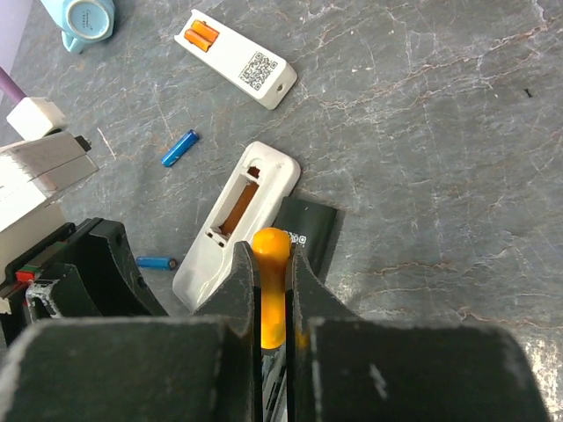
(1) does the white remote at x=237, y=211 exceed 10 centimeters in distance from the camera
A) Yes
B) No
Solution: A) Yes
(2) How far is point x=13, y=311 from me, looking through this camera?
A) 4 centimeters
B) 8 centimeters
C) 15 centimeters
D) 30 centimeters
Solution: C) 15 centimeters
(3) how far away is the orange screwdriver handle at x=272, y=294 from the camera in this shot
A) 29 centimeters
B) 20 centimeters
C) 13 centimeters
D) 9 centimeters
Solution: C) 13 centimeters
(4) Determine whether point x=293, y=66 is located at a distance greater than 50 centimeters from the camera.
A) No
B) Yes
Solution: A) No
(5) Which one is farther, camera-wise: point x=316, y=40 or point x=96, y=85?
A) point x=96, y=85
B) point x=316, y=40
Solution: A) point x=96, y=85
(6) Tell me the distance from the viewpoint to point x=477, y=368.
A) 6 centimeters
B) 12 centimeters
C) 23 centimeters
D) 3 centimeters
Solution: D) 3 centimeters
(7) Depth reading at point x=108, y=290?
A) 20 centimeters
B) 6 centimeters
C) 11 centimeters
Solution: A) 20 centimeters
(8) How far off is point x=413, y=185 from whoever took this picture?
A) 36 centimeters
B) 7 centimeters
C) 11 centimeters
D) 20 centimeters
Solution: D) 20 centimeters
